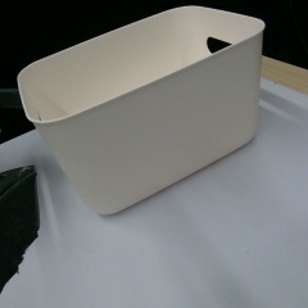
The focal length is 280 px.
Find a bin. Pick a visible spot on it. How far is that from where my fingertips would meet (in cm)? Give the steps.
Where the fingertips would meet: at (167, 170), depth ≈ 11.2 cm
Bin: at (150, 101), depth ≈ 25.2 cm
Forward = object depth - fingertip depth = 25.2 - 11.2 = 14.0 cm
Right of the fingertips ≈ -0.4 cm
Down from the fingertips ≈ -5.3 cm
Straight-line distance = sqrt(forward^2 + right^2 + down^2) = sqrt(14.0^2 + (-0.4)^2 + (-5.3)^2) = 15.0 cm
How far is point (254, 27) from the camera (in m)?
0.305
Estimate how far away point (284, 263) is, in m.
0.243
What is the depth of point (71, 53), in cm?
37.5
